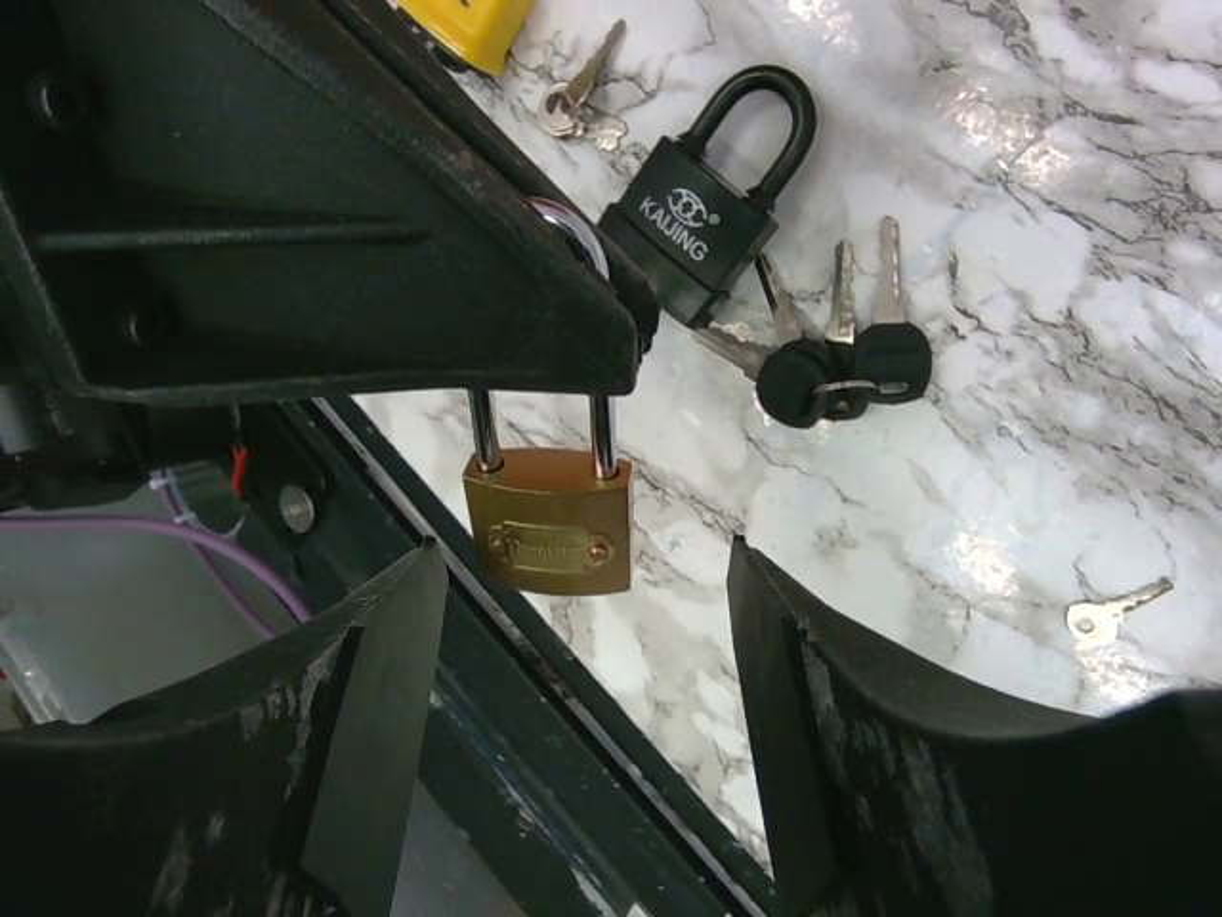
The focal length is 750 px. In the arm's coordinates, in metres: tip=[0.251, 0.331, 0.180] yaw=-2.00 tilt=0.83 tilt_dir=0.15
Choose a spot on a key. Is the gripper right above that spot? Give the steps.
Key: at (892, 354)
Going straight down, the gripper lands at: (585, 561)
Offset right in the image ≈ 0.028 m
Offset up in the image ≈ 0.034 m
Image right, in the arm's axes = (cos(yaw), sin(yaw)) = (cos(-2.00), sin(-2.00)) = (-0.416, -0.909)
Image up, in the arm's axes = (-sin(yaw), cos(yaw)) = (0.909, -0.416)
Move = offset right · image right + offset up · image up = 0.028 · (-0.416, -0.909) + 0.034 · (0.909, -0.416) = (0.019, -0.040) m
New position = tip + move = (0.251, 0.331) + (0.019, -0.040) = (0.270, 0.291) m
Length of the move = √(0.019² + (-0.040)²) = 0.044 m
Lined up (within 0.02 m)? 0.044 ≥ 0.02, so no
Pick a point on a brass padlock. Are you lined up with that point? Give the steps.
Brass padlock: at (548, 511)
Going straight down, the gripper lands at: (585, 561)
Offset right in the image ≈ 0.004 m
Offset up in the image ≈ 0.015 m
Image right, in the arm's axes = (cos(yaw), sin(yaw)) = (cos(-2.00), sin(-2.00)) = (-0.416, -0.909)
Image up, in the arm's axes = (-sin(yaw), cos(yaw)) = (0.909, -0.416)
Move = offset right · image right + offset up · image up = 0.004 · (-0.416, -0.909) + 0.015 · (0.909, -0.416) = (0.012, -0.010) m
New position = tip + move = (0.251, 0.331) + (0.012, -0.010) = (0.263, 0.321) m
Length of the move = √(0.012² + (-0.010)²) = 0.016 m
Lined up (within 0.02 m)? 0.016 < 0.02, so yes
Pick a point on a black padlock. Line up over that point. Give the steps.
Black padlock: at (680, 220)
Going straight down, the gripper lands at: (585, 561)
Offset right in the image ≈ -0.045 m (measured parallel to the ground, though from here the point appears right of the landing spot)
Offset up in the image ≈ 0.079 m
Image right, in the arm's axes = (cos(yaw), sin(yaw)) = (cos(-2.00), sin(-2.00)) = (-0.416, -0.909)
Image up, in the arm's axes = (-sin(yaw), cos(yaw)) = (0.909, -0.416)
Move = offset right · image right + offset up · image up = -0.045 · (-0.416, -0.909) + 0.079 · (0.909, -0.416) = (0.091, 0.008) m
New position = tip + move = (0.251, 0.331) + (0.091, 0.008) = (0.342, 0.339) m
Length of the move = √(0.091² + 0.008²) = 0.091 m
Lined up to begin with (within 0.02 m)? 0.091 ≥ 0.02, so no
